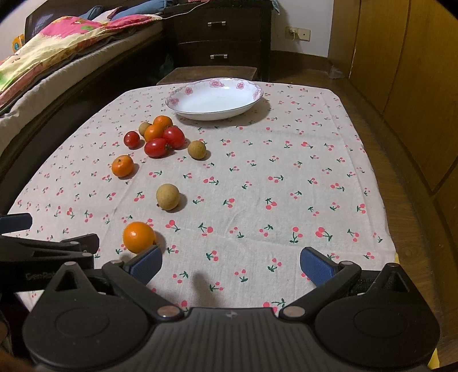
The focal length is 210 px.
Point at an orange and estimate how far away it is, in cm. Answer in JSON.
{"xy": [139, 237], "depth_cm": 18.7}
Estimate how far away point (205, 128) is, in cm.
34.2
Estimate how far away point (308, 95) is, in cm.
42.1
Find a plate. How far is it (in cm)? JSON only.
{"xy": [217, 98], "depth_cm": 41.3}
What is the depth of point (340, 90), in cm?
104.8
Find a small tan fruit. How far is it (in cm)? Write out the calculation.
Position in the image: (167, 194)
Edges: (168, 183), (168, 210)
Size in pixels = 210 - 183 = 27 px
Real size ≈ 3.0 cm
Distance from the camera = focal length * real size / size in pixels = 210 * 3.0 / 27 = 23.3 cm
